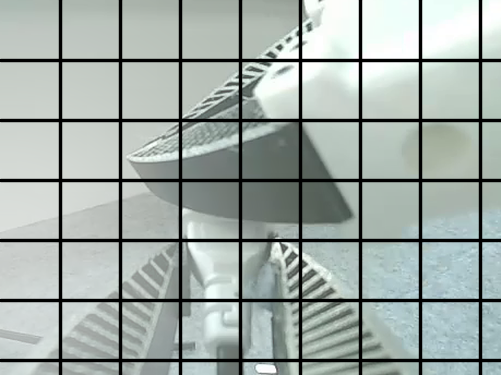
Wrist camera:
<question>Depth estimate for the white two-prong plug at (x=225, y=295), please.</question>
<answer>116mm</answer>
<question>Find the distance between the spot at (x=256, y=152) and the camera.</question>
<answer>96mm</answer>
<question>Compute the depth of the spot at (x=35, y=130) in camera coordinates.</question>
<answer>461mm</answer>
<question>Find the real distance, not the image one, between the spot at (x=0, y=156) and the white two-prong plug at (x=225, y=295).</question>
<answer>403mm</answer>
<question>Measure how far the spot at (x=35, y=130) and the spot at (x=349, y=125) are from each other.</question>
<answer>438mm</answer>
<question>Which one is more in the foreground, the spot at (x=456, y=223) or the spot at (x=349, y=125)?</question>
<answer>the spot at (x=349, y=125)</answer>
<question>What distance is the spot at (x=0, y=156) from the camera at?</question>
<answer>446mm</answer>
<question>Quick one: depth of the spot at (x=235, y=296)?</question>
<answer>116mm</answer>
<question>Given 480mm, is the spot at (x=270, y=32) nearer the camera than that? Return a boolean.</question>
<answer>false</answer>
